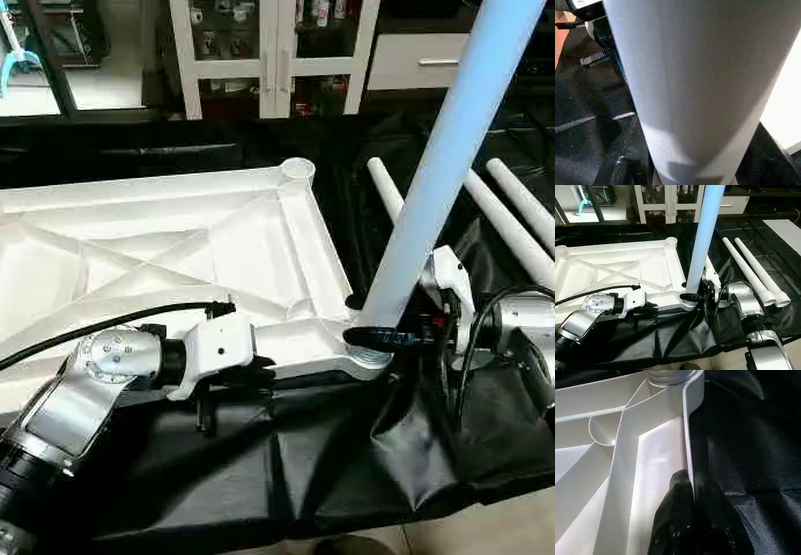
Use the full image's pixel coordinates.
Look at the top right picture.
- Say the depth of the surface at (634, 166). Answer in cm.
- Approx. 6.7 cm
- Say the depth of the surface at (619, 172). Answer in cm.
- Approx. 6.0 cm
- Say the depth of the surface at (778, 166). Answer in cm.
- Approx. 6.1 cm
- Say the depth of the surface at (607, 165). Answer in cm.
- Approx. 6.1 cm
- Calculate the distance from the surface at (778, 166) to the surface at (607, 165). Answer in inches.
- Approx. 2.6 in
